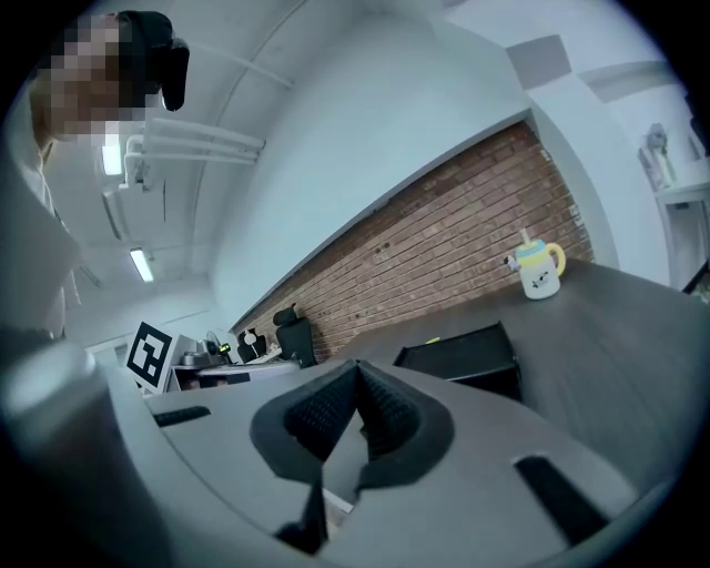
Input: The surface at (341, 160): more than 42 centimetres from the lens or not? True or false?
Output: true
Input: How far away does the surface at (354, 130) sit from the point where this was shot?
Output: It's about 80.5 centimetres away.
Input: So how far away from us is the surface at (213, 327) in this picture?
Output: It's 320.7 centimetres away.
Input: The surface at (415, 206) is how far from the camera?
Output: The surface at (415, 206) sits about 85.4 centimetres away.
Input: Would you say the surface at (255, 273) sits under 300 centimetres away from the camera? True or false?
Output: true
